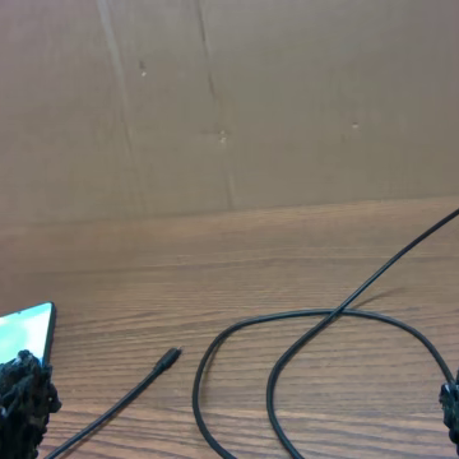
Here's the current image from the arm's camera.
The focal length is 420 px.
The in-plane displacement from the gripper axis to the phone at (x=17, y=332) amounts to 25.0 centimeters left and 20.6 centimeters down.
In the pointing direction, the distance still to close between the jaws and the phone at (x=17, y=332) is 27.1 centimeters.
